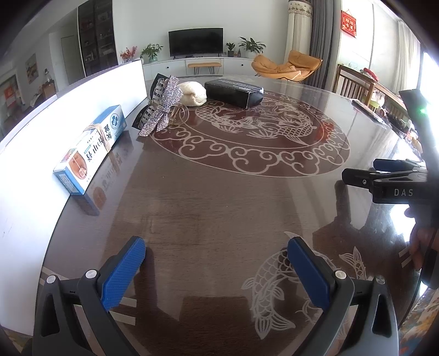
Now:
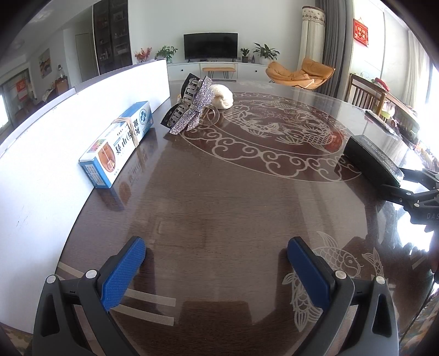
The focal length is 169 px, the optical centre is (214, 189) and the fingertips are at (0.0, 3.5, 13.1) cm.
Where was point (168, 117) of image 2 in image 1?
[139, 120]
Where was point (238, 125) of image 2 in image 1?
[210, 122]
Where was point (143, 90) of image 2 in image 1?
[116, 94]
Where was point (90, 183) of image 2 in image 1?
[66, 191]
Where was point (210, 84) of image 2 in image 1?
[177, 82]
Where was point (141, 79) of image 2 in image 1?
[114, 83]
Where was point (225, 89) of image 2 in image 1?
[198, 86]
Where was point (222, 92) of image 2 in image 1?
[193, 90]
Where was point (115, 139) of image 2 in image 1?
[85, 147]
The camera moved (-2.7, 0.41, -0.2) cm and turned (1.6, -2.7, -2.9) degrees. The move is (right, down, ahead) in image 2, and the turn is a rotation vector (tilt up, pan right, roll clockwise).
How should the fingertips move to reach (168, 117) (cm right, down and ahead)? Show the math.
Match in image 1: (139, 120)
Lens distortion: too large to triangulate
Depth: about 22.1 cm
Right of the camera: about -6.6 cm
Down from the camera: about -10.4 cm
From the fingertips = (right, down, depth) - fingertips = (-6.6, -10.4, 22.1) - (0.0, 3.5, 13.1) = (-6.6, -13.9, 9.0) cm
Would closing now pinch that exact spot? no
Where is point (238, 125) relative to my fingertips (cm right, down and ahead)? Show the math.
Match in image 1: (210, 122)
Lens distortion: too large to triangulate
Depth: about 23.7 cm
Right of the camera: about 3.6 cm
Down from the camera: about -9.6 cm
From the fingertips = (right, down, depth) - fingertips = (3.6, -9.6, 23.7) - (0.0, 3.5, 13.1) = (3.6, -13.1, 10.6) cm
Would closing now pinch that exact spot? no
